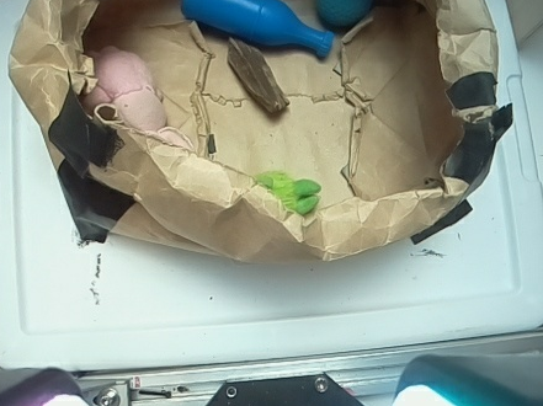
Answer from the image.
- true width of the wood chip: 25 mm
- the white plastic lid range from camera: 288 mm
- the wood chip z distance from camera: 285 mm
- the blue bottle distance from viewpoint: 276 mm
